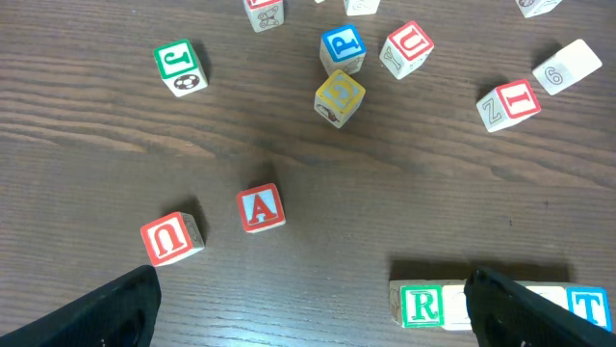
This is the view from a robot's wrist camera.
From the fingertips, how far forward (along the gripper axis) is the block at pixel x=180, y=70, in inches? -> roughly 7.5 in
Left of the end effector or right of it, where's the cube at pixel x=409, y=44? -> right
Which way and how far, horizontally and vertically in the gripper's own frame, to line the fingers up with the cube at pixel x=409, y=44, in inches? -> right by 3.3 in and up by 2.2 in
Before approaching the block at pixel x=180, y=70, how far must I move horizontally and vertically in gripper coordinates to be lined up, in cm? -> left by 10.4 cm and up by 3.7 cm
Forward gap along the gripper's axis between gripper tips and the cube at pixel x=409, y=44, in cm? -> roughly 21.2 cm
